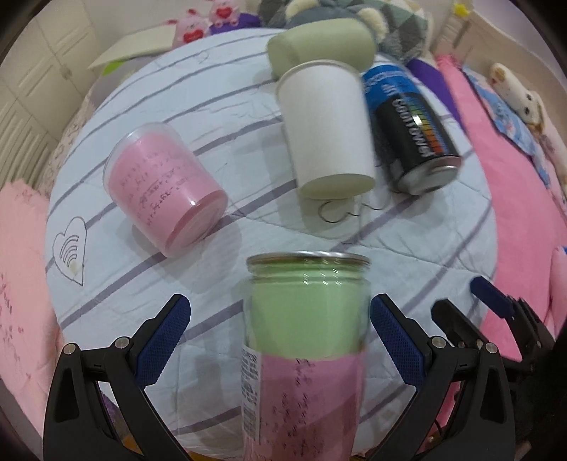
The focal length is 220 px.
### At what distance from the camera does the pink cup at (167, 188) appear?
103 mm.

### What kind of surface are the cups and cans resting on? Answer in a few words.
A round white surface with dark stripes

### Not the pixel distance, the real one: how far is the spot at (261, 329) from the spot at (162, 87)?
278 mm.

### If I'm looking through this camera, how far away is the spot at (447, 295)?
140 mm.

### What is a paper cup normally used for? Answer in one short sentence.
It is used for holding a drink.

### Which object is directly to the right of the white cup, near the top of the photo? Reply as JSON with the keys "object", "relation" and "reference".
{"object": "blue and black can", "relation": "next to", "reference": "white cup"}

